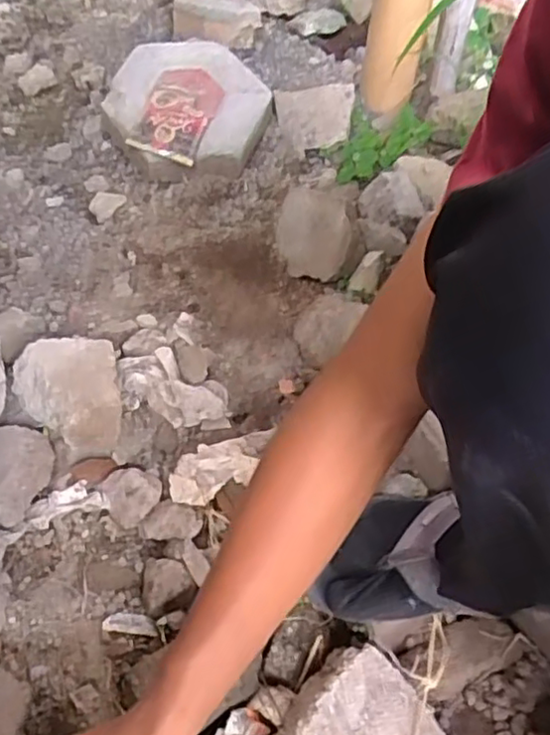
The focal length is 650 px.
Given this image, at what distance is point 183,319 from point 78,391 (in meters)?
0.178

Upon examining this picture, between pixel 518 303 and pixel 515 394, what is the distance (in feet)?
0.081

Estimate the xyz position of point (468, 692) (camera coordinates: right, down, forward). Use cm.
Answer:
(16.7, 28.2, 54.6)

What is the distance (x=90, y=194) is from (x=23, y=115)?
0.602ft

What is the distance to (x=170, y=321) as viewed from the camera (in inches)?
28.18

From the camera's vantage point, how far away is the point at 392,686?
521 millimetres

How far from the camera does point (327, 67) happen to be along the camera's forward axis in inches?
41.73

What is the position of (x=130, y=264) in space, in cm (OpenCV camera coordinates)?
(-17.3, -12.1, 77.8)

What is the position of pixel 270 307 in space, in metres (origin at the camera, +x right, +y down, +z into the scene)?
(-0.006, -0.068, 0.758)

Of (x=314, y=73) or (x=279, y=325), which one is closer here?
(x=279, y=325)

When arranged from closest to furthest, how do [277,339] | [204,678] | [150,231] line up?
[204,678], [277,339], [150,231]

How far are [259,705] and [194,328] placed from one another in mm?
392

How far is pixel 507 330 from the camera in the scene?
7.16 inches

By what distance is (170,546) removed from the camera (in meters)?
0.602

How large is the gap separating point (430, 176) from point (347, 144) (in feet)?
0.429

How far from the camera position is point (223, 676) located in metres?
0.399

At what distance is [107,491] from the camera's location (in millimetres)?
630

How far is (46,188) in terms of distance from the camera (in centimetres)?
83.9

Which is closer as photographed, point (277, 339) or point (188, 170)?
point (277, 339)

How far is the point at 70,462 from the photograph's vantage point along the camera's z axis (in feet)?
2.075

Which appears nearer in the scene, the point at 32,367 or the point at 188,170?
the point at 32,367

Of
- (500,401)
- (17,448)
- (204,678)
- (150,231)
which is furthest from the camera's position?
(150,231)

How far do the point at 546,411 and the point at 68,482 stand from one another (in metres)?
0.534
